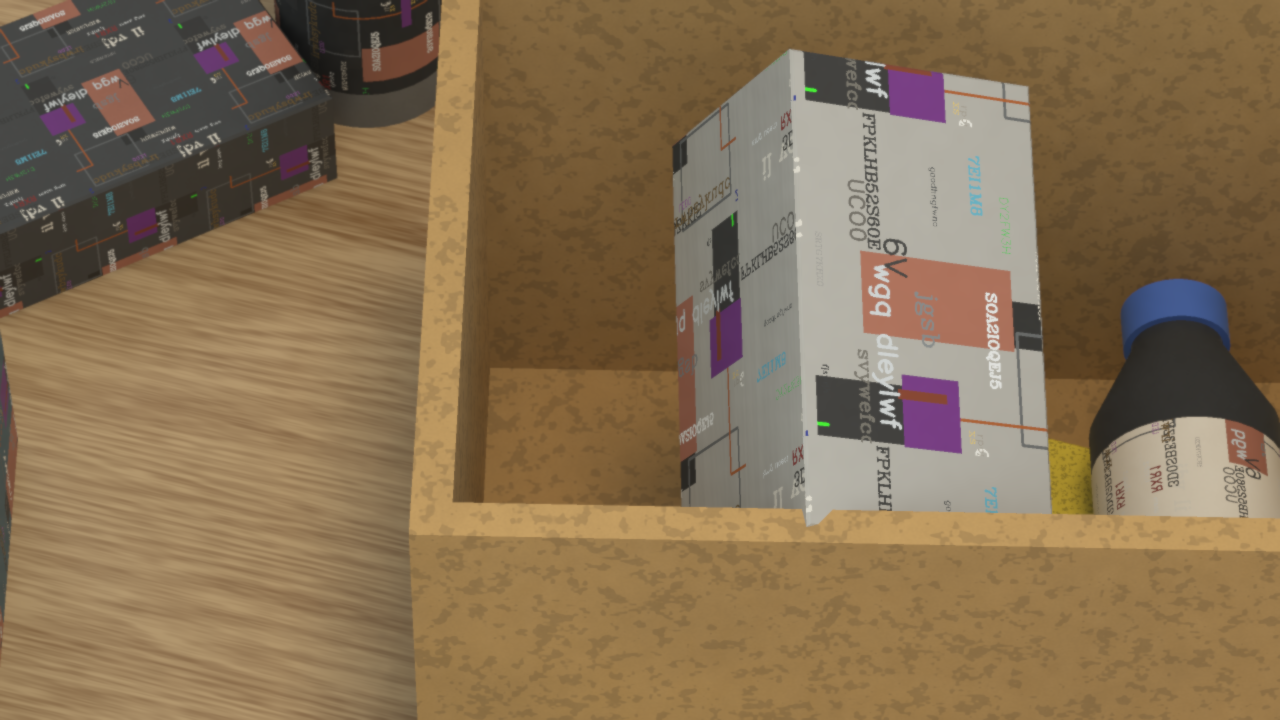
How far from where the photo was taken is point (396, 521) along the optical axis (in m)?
1.175

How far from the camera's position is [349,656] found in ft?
3.755

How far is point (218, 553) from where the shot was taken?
1.167m

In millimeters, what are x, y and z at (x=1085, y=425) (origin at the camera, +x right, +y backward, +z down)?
(131, -1198, 19)

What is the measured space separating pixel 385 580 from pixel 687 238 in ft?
0.565

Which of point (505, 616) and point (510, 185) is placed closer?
point (505, 616)

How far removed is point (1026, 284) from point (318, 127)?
0.305m

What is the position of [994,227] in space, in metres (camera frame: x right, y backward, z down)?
(0.088, -1.009, -0.033)

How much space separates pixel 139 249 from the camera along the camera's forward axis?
1.233 meters

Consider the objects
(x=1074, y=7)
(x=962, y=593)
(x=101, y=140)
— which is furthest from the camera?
(x=101, y=140)

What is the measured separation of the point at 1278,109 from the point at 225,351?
1.051ft

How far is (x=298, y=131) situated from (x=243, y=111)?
0.018 metres

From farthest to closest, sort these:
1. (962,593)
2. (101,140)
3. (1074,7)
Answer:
(101,140), (1074,7), (962,593)

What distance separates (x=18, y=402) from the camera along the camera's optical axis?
1202mm

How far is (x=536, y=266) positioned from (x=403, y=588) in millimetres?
100

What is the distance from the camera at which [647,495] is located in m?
1.179

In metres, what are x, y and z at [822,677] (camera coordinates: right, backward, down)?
(0.045, -1.001, 0.078)

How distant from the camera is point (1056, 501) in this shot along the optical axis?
114.9cm

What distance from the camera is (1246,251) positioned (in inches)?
45.85

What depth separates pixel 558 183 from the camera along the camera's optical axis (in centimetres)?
114.6

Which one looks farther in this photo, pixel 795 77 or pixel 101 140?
pixel 101 140

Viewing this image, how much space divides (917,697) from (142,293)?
32.8 centimetres
